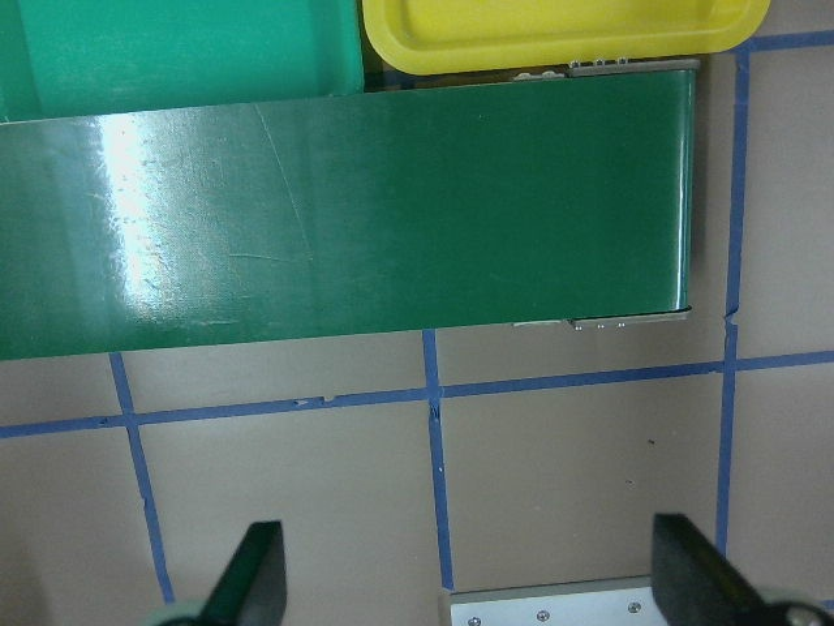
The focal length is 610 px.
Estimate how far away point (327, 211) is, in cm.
37.9
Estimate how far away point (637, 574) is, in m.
0.534
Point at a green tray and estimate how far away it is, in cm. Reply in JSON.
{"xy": [80, 58], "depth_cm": 41.7}
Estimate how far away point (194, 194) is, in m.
0.375
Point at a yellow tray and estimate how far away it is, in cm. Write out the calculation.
Position in the image: (421, 35)
Endpoints: (369, 37), (747, 37)
Size in pixels = 747 - 369 = 378 px
Real size ≈ 24.7 cm
Distance = focal length · real size / size in pixels = 610 · 24.7 / 378 = 39.9 cm
